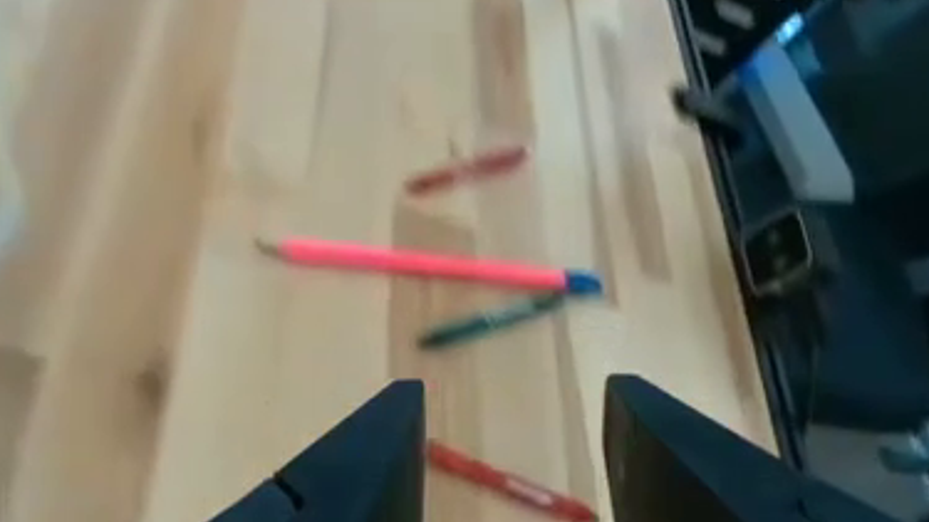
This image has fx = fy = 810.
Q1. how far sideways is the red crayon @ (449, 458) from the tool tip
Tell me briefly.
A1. Best guess: 0.9 centimeters left.

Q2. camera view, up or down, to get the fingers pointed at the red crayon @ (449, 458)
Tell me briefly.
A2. Go down to aim at the red crayon @ (449, 458).

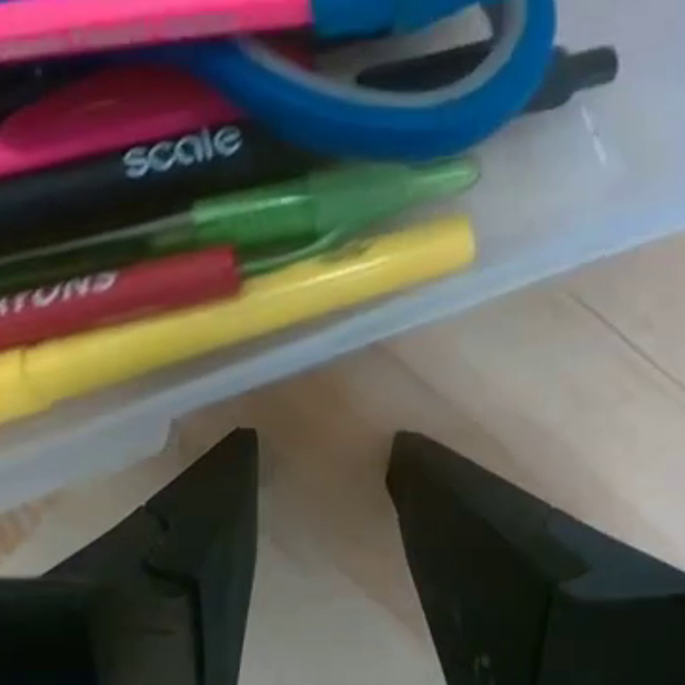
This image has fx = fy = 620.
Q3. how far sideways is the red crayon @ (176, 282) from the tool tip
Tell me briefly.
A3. Best guess: 2.5 centimeters left.

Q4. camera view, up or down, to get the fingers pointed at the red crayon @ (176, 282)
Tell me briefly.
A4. Go up to aim at the red crayon @ (176, 282).

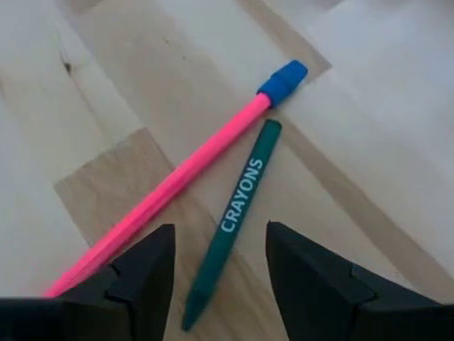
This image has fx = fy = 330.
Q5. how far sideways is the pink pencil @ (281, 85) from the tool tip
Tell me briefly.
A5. Best guess: 2.8 centimeters right.

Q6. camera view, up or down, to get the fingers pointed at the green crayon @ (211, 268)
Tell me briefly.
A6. Go down to aim at the green crayon @ (211, 268).

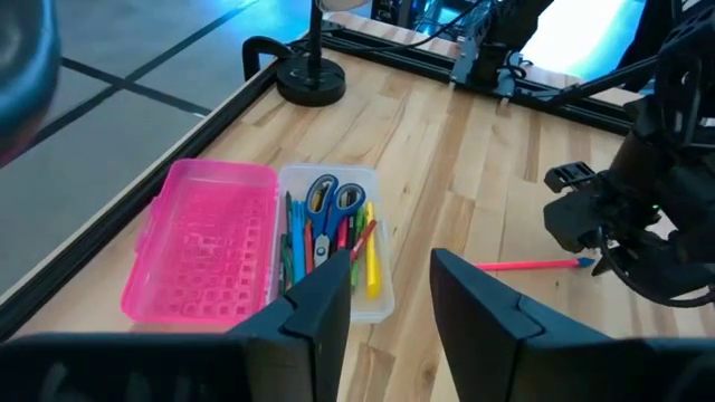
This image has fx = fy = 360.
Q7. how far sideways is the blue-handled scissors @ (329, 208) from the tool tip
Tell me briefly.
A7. Best guess: 5.1 centimeters left.

